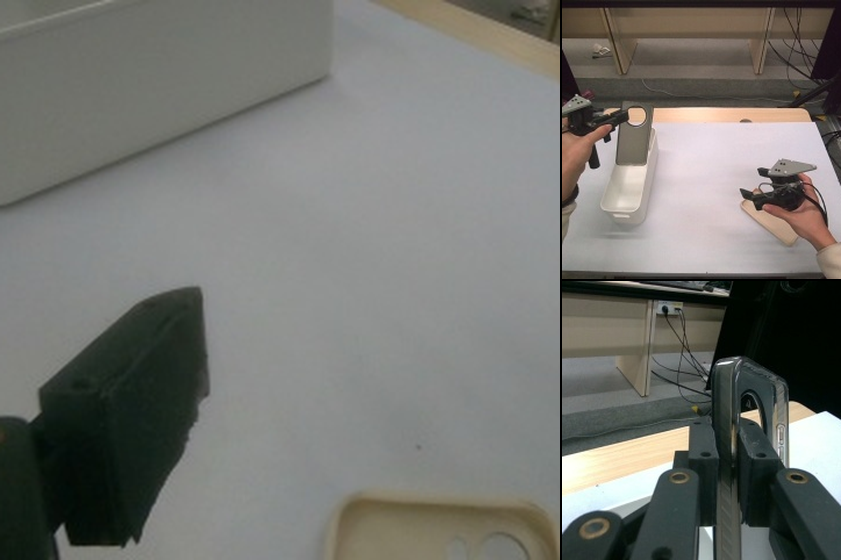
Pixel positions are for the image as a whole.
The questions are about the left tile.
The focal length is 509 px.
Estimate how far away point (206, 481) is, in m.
0.193
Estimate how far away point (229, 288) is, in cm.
25.4
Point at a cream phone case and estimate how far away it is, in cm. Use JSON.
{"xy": [442, 531], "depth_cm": 17.8}
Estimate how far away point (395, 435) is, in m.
0.203
